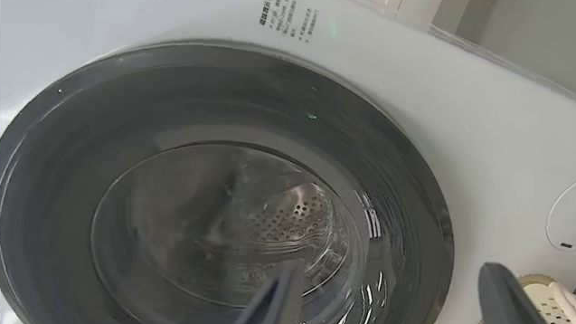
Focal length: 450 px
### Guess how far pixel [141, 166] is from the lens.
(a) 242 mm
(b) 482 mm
(b)

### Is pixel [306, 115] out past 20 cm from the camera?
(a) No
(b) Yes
(b)

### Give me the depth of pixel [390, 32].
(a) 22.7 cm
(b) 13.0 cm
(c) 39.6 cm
(c)

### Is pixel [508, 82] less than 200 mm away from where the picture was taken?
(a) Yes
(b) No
(b)

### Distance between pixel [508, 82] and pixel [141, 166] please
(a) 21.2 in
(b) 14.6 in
(b)

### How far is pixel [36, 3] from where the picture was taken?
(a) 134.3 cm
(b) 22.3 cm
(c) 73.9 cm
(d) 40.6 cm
(d)

